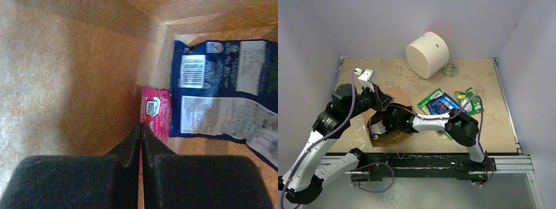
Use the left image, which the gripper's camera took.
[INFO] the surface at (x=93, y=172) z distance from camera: 3.3 cm
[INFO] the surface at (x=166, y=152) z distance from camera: 8.2 cm
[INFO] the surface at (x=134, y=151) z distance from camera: 8.4 cm
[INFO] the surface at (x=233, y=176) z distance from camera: 3.2 cm
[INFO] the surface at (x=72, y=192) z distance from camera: 3.0 cm
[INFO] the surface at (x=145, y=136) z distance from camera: 10.5 cm
